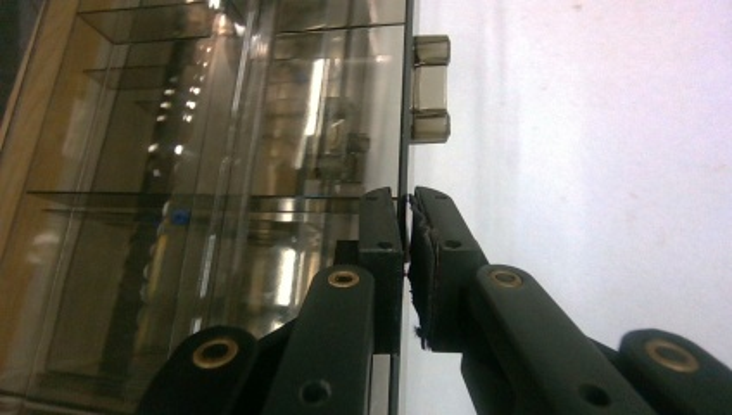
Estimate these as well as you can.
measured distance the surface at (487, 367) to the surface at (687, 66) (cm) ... 20.4
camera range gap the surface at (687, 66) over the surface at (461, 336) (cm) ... 10.3
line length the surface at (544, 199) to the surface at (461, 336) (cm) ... 12.6
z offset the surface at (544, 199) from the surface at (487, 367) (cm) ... 11.4
